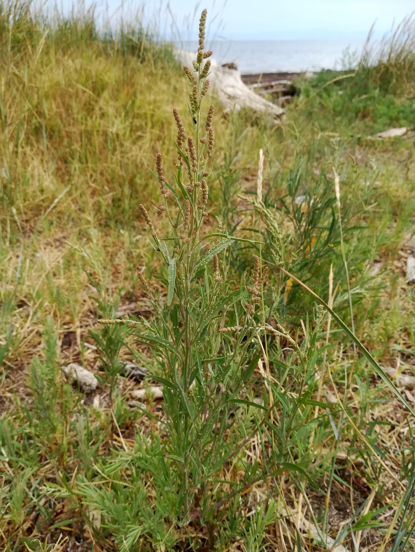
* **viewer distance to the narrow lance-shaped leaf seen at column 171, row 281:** 489 mm
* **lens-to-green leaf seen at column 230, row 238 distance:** 502 mm
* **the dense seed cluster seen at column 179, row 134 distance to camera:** 508 mm
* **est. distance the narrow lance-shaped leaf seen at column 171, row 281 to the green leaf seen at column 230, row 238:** 78 mm
